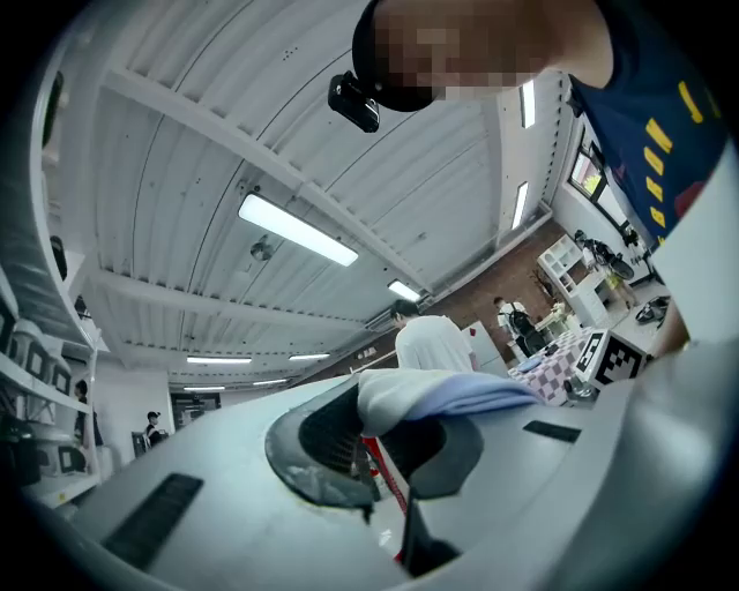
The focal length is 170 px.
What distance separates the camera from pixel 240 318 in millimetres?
2235

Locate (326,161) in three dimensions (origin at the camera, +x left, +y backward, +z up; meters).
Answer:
(0.358, -1.276, 1.135)

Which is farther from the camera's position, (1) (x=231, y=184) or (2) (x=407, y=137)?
(2) (x=407, y=137)

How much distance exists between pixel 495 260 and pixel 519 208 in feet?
6.585

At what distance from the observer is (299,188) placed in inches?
46.42

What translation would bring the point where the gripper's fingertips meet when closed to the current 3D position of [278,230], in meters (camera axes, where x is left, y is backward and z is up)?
(0.708, -1.136, 0.542)

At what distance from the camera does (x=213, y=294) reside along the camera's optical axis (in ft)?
6.180

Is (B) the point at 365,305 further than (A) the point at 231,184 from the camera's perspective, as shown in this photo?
Yes

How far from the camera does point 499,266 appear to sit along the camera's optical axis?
3908mm

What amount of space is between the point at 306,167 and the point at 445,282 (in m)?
4.153

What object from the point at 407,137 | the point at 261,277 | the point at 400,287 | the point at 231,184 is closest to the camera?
the point at 231,184

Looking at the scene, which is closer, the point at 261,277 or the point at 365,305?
the point at 261,277

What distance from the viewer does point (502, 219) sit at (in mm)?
2906

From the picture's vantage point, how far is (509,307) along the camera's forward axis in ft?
8.742

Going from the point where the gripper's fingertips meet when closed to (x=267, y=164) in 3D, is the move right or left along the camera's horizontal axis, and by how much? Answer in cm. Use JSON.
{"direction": "left", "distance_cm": 70.4}

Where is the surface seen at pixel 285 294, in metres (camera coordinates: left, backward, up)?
(1.267, -2.550, -0.044)

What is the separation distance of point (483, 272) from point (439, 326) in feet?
13.327

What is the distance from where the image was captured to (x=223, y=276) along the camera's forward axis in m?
1.760

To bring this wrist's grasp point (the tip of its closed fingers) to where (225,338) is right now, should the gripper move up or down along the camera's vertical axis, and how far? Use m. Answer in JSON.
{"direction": "down", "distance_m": 0.857}

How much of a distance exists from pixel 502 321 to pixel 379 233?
9.121 feet

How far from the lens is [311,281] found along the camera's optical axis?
2516 mm

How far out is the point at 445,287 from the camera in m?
4.349

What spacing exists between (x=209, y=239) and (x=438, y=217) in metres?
2.890

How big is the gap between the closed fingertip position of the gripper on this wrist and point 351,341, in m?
5.268

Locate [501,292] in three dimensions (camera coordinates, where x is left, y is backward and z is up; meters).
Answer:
(-3.384, -3.774, -0.013)

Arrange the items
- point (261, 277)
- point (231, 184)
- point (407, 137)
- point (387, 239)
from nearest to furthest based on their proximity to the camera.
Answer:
point (231, 184) → point (407, 137) → point (261, 277) → point (387, 239)

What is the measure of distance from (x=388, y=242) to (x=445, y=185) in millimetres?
1100
